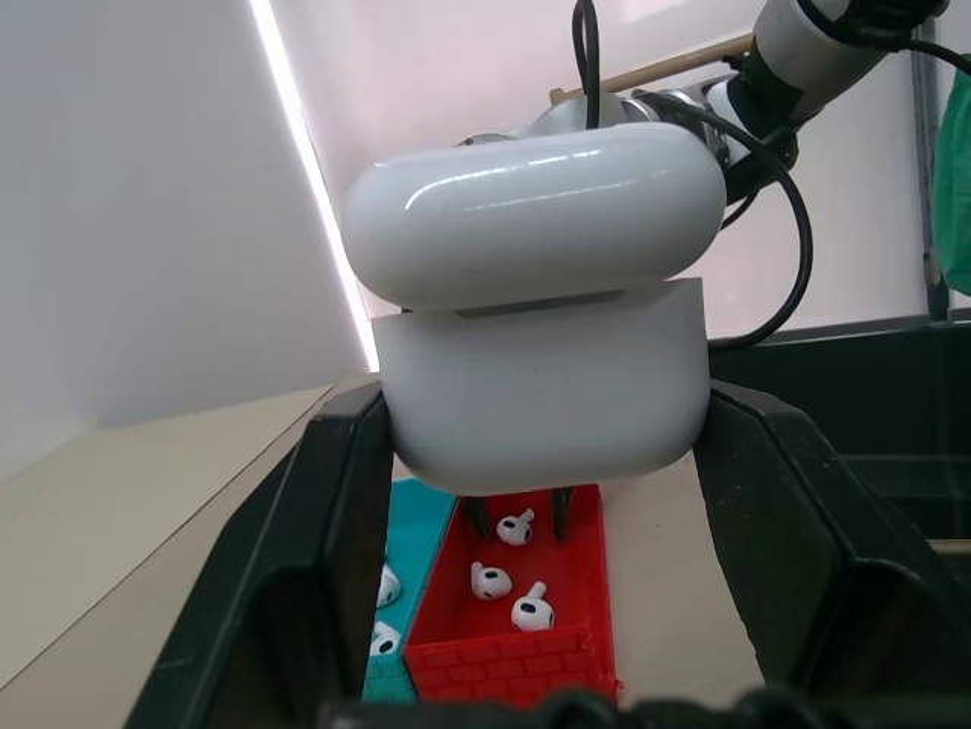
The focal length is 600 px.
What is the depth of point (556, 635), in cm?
20.4
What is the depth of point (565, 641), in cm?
20.4
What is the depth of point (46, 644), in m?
0.346
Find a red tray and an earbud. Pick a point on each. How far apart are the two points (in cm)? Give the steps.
Red tray: at (466, 653), depth: about 21.0 cm
Earbud: at (490, 580), depth: about 27.8 cm
Difference across the image: about 0.9 cm
Depth difference = 27.8 - 21.0 = 6.8 cm
Total distance = sqrt(difference across the image^2 + depth difference^2) = sqrt(0.9^2 + 6.8^2) = 6.9 cm
